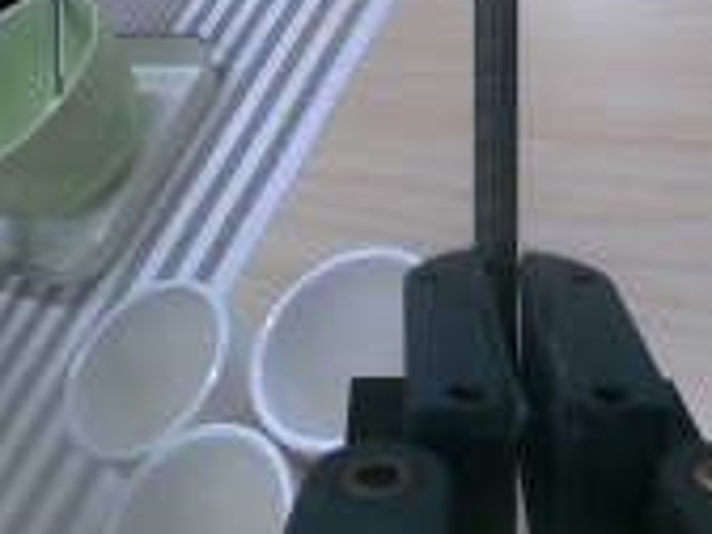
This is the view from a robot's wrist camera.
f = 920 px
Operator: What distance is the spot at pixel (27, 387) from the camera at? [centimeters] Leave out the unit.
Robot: 42.5
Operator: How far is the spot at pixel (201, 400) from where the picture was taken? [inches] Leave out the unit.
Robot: 10.6
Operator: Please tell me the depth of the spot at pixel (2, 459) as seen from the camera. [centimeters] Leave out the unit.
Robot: 40.7
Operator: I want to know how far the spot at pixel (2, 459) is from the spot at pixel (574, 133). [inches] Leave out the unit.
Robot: 10.9
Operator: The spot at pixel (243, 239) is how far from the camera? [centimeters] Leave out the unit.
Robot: 40.7
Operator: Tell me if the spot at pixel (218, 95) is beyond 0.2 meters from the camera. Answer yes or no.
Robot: Yes.
